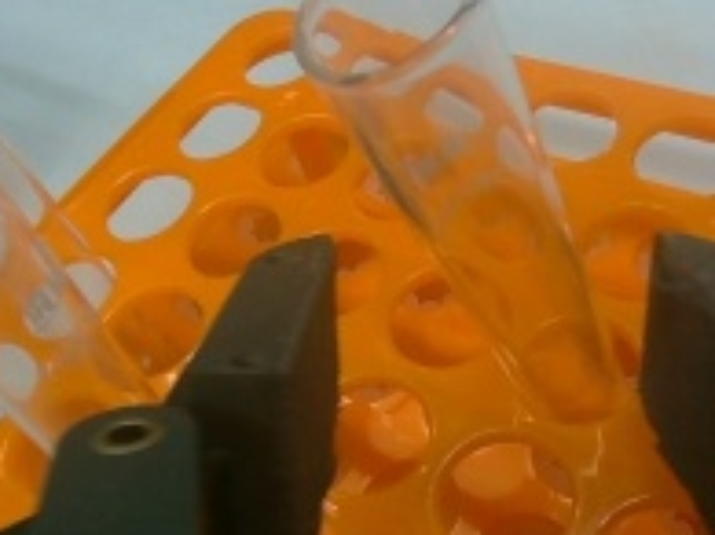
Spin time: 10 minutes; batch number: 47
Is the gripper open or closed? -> The gripper is open, with a wide gap between its two dark fingers.
Need to know the nearer one: the point at (500, 478) or the point at (130, 313). Reply in plain English. -> The point at (500, 478) is nearer the lens.
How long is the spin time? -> 10 minutes
Say which is more distant from the camera: the point at (269, 23) or the tube at (467, 181). Reply in plain English. -> The point at (269, 23) is farther.
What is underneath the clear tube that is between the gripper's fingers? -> An orange rack with holes
What depth would a depth sensor at the camera report for the point at (665, 496) (inches)? Reply in plain English. -> It's roughly 3.8 inches from the lens.
How do the point at (496, 232) and the point at (427, 287) compare, which is closer to the camera? Reply in plain English. -> That's the point at (496, 232).
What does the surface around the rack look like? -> A pale, bluish-white surface
